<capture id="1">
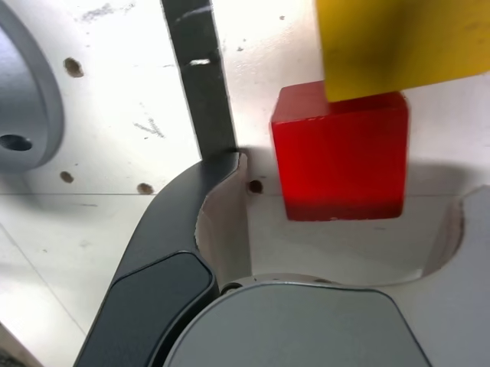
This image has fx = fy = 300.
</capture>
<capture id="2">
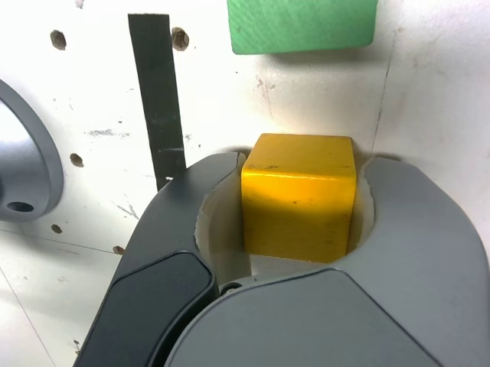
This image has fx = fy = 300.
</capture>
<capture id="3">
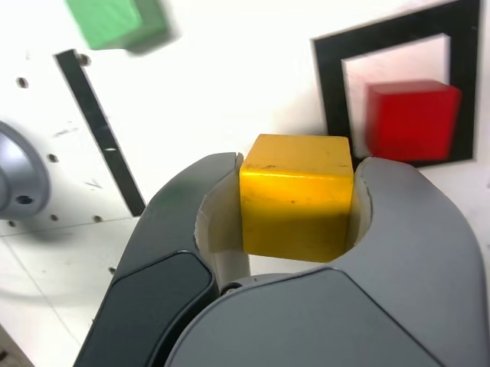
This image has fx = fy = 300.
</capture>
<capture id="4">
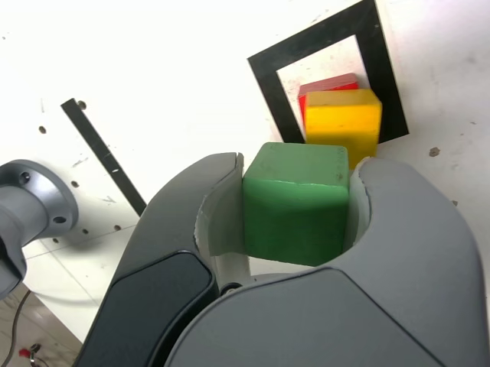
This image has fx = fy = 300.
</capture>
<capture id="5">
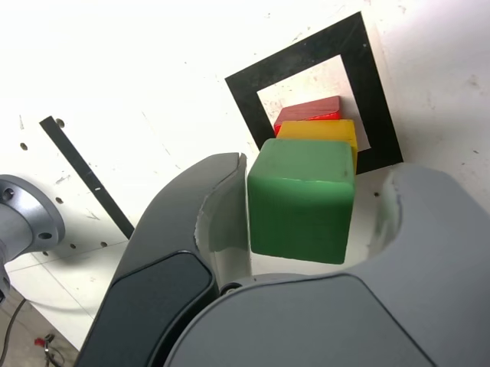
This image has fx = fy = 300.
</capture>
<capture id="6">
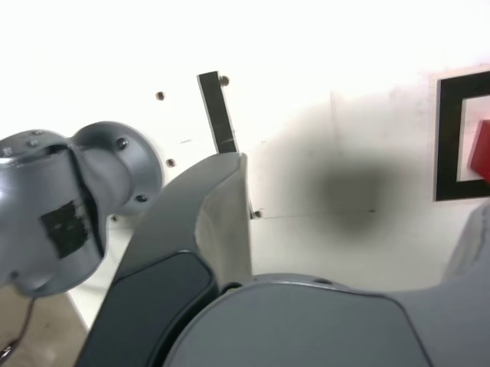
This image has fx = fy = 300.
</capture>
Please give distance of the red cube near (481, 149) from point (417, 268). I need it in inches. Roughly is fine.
5 inches.
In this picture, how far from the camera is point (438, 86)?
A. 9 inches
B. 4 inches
A. 9 inches
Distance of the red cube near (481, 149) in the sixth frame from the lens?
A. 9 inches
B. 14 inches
A. 9 inches
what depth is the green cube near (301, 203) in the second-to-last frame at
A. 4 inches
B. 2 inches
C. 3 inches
A. 4 inches
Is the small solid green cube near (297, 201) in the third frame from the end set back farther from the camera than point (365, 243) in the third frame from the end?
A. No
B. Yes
B. Yes
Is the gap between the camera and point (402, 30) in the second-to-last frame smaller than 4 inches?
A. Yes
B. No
B. No
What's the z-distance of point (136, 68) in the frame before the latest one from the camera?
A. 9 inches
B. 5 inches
A. 9 inches
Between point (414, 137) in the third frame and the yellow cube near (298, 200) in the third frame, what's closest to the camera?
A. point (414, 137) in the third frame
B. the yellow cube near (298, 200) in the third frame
B. the yellow cube near (298, 200) in the third frame
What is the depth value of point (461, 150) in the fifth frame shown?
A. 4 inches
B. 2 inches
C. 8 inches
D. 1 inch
C. 8 inches
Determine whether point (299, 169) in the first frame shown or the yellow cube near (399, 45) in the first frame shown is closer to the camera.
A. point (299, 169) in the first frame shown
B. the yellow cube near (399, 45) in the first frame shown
B. the yellow cube near (399, 45) in the first frame shown
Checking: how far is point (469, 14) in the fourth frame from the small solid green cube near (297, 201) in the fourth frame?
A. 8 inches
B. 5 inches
A. 8 inches
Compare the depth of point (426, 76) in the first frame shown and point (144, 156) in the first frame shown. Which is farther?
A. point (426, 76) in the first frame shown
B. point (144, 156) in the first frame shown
B. point (144, 156) in the first frame shown
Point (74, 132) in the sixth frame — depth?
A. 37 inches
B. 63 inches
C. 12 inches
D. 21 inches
C. 12 inches
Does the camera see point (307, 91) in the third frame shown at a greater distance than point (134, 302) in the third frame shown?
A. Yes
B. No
A. Yes
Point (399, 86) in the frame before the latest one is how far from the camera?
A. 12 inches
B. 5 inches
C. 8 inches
C. 8 inches
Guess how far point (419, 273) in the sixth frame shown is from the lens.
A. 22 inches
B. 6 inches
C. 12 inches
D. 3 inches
C. 12 inches
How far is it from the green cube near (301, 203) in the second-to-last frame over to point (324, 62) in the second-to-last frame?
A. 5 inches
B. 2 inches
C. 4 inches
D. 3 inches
A. 5 inches
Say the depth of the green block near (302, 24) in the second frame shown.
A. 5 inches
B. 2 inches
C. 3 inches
C. 3 inches
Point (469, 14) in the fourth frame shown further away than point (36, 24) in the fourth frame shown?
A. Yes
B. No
B. No
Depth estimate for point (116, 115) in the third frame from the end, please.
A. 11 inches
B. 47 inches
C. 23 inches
A. 11 inches
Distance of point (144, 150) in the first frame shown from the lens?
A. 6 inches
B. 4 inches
A. 6 inches
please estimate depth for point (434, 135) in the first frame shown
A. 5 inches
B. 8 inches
A. 5 inches
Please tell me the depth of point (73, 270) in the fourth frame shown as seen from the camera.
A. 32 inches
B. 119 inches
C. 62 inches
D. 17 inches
D. 17 inches
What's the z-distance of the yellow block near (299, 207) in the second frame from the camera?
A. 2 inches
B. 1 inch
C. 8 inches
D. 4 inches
D. 4 inches
